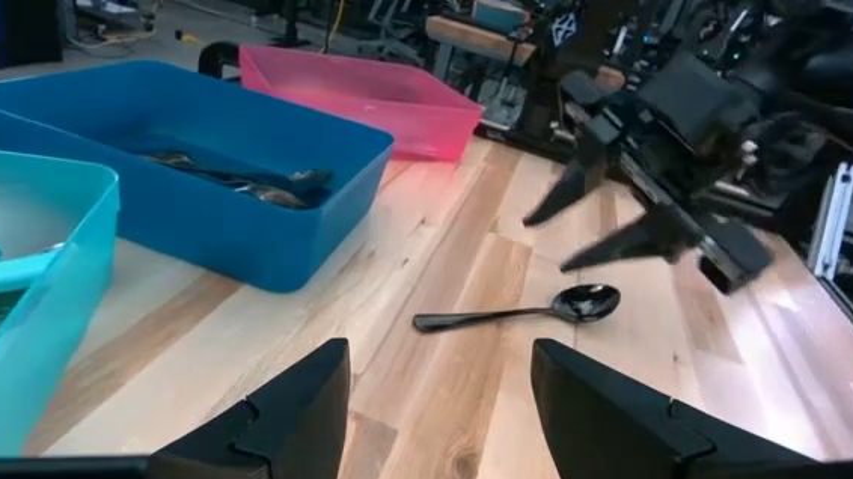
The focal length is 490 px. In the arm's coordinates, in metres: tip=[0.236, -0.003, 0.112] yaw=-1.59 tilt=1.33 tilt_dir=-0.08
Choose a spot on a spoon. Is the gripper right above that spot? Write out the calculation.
Spoon: at (583, 303)
Going straight down, the gripper lands: below the image
Error right in the image ≈ 0.162 m
Error up in the image ≈ 0.214 m
Image right, in the arm's axes = (cos(yaw), sin(yaw)) = (cos(-1.59), sin(-1.59)) = (-0.019, -1.000)
Image up, in the arm's axes = (-sin(yaw), cos(yaw)) = (1.000, -0.019)
Move = error right · image right + error up · image up = 0.162 · (-0.019, -1.000) + 0.214 · (1.000, -0.019) = (0.211, -0.166) m
New position = tip + move = (0.236, -0.003) + (0.211, -0.166) = (0.447, -0.169) m
Distance to move = √(0.211² + (-0.166)²) = 0.268 m
Lined up (within 0.02 m)? 0.268 ≥ 0.02, so no
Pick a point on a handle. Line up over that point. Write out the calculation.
Handle: at (427, 323)
Going straight down, the gripper lands: below the image
Error right in the image ≈ 0.040 m
Error up in the image ≈ 0.170 m
Image right, in the arm's axes = (cos(yaw), sin(yaw)) = (cos(-1.59), sin(-1.59)) = (-0.019, -1.000)
Image up, in the arm's axes = (-sin(yaw), cos(yaw)) = (1.000, -0.019)
Move = error right · image right + error up · image up = 0.040 · (-0.019, -1.000) + 0.170 · (1.000, -0.019) = (0.169, -0.043) m
New position = tip + move = (0.236, -0.003) + (0.169, -0.043) = (0.405, -0.046) m
Distance to move = √(0.169² + (-0.043)²) = 0.174 m
Lined up already (within 0.02 m)? 0.174 ≥ 0.02, so no
